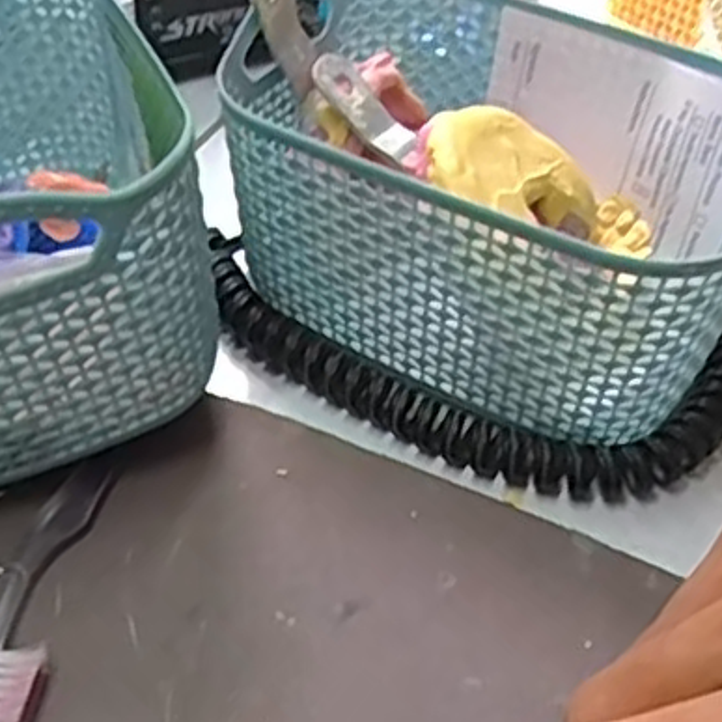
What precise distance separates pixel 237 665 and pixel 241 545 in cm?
3.8

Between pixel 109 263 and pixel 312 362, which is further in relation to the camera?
pixel 312 362

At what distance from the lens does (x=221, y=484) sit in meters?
0.304

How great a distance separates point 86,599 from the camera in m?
0.272

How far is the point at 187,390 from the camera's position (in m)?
0.295

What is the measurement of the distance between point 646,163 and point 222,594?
20.4 cm

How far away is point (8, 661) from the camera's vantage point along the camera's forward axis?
248mm

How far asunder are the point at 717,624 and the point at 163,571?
0.503 ft

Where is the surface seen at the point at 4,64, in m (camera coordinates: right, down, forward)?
(-0.125, -0.104, 0.371)

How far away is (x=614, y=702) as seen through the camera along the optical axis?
0.186 metres

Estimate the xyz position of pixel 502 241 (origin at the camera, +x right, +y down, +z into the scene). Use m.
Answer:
(0.037, -0.031, 0.276)

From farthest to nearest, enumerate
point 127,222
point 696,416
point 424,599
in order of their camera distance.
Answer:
point 696,416
point 424,599
point 127,222

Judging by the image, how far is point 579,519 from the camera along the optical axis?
303 mm

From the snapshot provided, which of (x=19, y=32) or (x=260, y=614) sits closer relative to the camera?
(x=260, y=614)

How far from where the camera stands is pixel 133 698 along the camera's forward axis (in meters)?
0.253

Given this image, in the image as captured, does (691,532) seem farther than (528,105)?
No

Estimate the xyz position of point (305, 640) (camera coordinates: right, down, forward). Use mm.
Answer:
(-15, 72, 267)

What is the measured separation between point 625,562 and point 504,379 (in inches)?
2.45

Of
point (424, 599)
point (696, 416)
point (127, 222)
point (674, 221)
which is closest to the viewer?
point (127, 222)

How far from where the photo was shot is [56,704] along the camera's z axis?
0.821ft

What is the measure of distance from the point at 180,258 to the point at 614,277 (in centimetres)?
11.0

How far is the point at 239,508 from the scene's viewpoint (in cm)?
29.7

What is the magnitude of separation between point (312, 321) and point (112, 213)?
0.109 metres
